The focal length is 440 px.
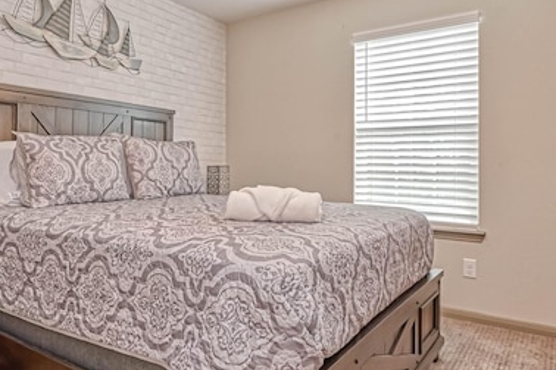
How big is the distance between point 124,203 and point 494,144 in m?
2.54

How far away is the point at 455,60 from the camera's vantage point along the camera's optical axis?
3.40 metres

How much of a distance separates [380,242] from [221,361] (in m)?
0.84

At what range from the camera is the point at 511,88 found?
3.22 metres

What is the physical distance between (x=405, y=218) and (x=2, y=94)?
2435mm

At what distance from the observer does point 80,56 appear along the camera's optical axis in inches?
120

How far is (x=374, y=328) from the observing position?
1.69 m

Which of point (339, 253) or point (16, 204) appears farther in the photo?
point (16, 204)

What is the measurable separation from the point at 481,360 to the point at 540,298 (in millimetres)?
784

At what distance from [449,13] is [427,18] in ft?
0.50

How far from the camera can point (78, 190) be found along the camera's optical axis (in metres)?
2.39

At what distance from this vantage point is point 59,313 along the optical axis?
5.45 ft

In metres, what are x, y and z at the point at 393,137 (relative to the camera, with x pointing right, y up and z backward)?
(0.90, 0.39, -3.67)

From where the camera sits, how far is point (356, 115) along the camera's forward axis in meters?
3.81

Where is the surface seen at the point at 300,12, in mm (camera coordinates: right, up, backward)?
(195, 1584, -4046)

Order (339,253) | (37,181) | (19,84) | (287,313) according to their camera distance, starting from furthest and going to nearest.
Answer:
(19,84) → (37,181) → (339,253) → (287,313)

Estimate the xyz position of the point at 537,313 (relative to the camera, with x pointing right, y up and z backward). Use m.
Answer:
(1.69, -0.84, -3.21)

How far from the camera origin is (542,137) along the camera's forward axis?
3.14 m

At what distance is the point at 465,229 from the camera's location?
3.39 meters

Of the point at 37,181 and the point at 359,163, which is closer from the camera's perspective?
the point at 37,181

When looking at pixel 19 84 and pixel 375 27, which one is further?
pixel 375 27

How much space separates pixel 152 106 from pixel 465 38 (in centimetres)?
248

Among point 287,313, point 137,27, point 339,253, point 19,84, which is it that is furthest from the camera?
point 137,27
